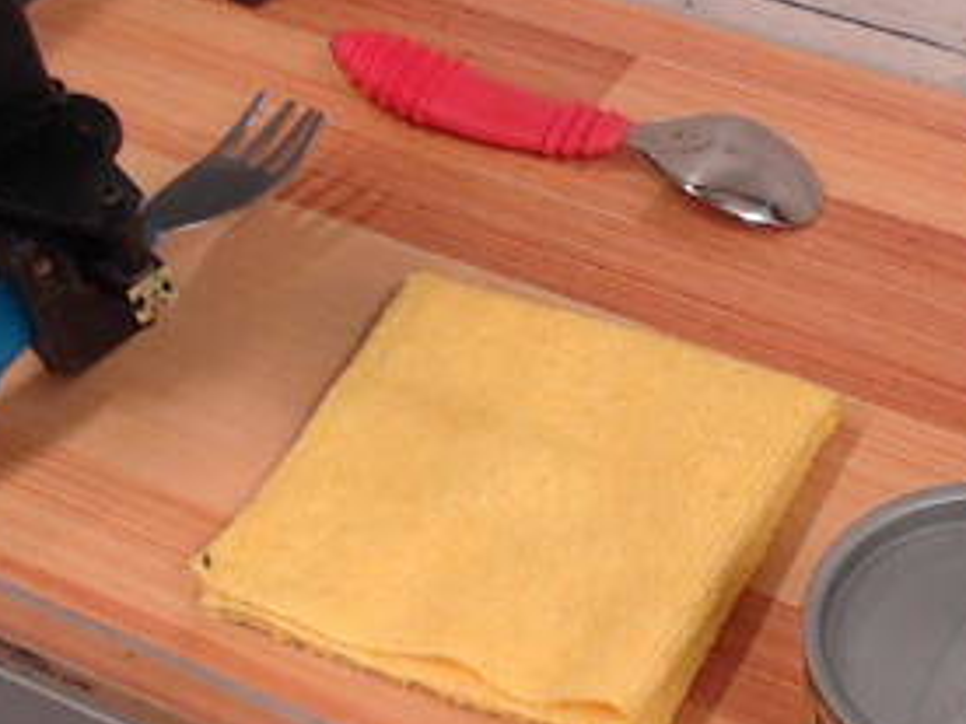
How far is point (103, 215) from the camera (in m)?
0.412
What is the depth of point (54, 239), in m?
0.433
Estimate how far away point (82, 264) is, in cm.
43.5
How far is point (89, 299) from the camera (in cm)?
46.2
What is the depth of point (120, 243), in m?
0.421
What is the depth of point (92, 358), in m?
0.473
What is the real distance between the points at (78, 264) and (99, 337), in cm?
3.7
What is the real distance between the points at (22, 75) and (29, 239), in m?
0.033
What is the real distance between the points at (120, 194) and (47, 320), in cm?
4.6
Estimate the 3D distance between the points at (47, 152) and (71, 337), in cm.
4.7
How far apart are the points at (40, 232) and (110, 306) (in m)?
0.041
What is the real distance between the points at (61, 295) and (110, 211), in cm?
3.9
